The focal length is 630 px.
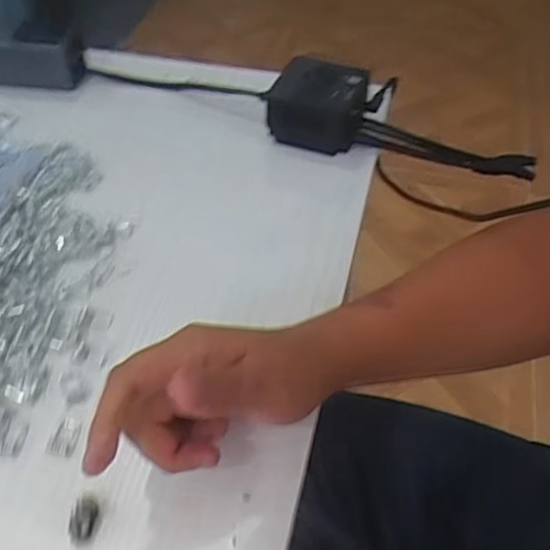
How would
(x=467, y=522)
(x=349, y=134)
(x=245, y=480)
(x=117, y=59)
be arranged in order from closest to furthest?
(x=245, y=480) < (x=467, y=522) < (x=349, y=134) < (x=117, y=59)

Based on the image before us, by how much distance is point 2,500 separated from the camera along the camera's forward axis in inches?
14.50

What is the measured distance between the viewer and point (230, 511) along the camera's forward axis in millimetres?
362

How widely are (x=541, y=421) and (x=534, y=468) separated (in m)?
0.74

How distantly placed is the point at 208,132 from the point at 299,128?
0.09 m

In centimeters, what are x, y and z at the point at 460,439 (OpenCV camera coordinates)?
(17.0, 15.1, 57.6)

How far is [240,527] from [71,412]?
0.13 metres

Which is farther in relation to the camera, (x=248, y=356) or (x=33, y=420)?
(x=33, y=420)

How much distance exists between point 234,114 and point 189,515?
16.07 inches

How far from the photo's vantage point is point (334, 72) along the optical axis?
59.9 centimetres

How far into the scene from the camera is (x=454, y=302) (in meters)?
0.41

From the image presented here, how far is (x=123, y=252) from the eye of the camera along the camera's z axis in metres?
0.50

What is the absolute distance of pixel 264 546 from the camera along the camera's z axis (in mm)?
349

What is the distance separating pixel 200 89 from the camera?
2.078 feet

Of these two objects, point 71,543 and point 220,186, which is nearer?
point 71,543

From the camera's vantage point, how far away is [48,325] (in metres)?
0.45

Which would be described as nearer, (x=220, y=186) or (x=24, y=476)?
(x=24, y=476)

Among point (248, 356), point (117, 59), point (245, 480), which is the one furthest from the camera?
point (117, 59)

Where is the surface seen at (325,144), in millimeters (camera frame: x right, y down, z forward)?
(47, -121, 593)

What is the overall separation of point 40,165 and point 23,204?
52mm

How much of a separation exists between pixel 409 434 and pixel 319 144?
0.920 ft

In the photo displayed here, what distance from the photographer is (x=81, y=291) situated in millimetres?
467

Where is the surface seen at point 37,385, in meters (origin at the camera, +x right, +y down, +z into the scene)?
(-0.157, 0.073, 0.415)
